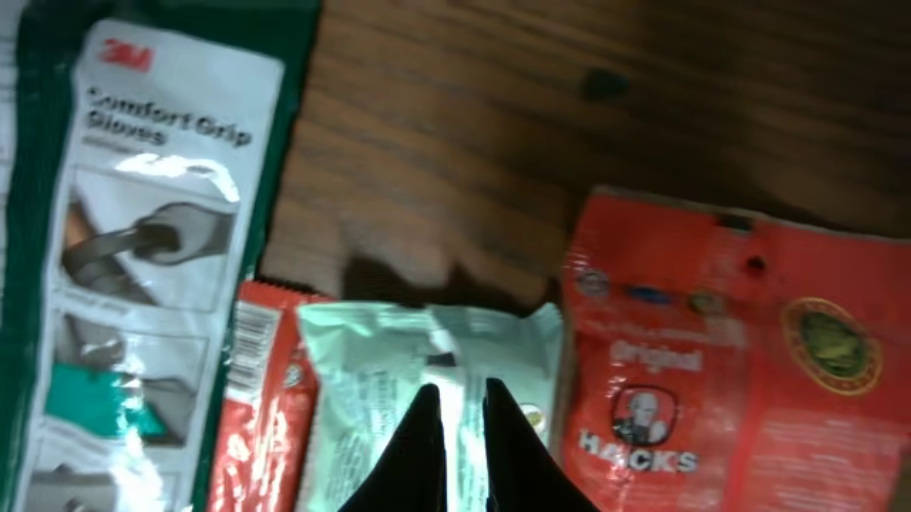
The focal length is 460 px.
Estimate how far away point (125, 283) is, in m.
0.148
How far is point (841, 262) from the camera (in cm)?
14.2
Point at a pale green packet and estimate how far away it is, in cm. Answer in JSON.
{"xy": [387, 347], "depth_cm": 13.5}
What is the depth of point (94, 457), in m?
0.154
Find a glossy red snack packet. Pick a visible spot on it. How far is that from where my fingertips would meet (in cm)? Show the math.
Where the fingertips would meet: pixel (450, 423), depth ≈ 9.5 cm
Glossy red snack packet: pixel (271, 390), depth ≈ 15.3 cm
Forward = object depth - fingertip depth = 15.3 - 9.5 = 5.8 cm
Right of the fingertips ≈ -6.0 cm
Down from the fingertips ≈ 1.0 cm
Distance = √(forward² + right² + down²) = √(5.8² + (-6.0)² + 1.0²) = 8.4 cm
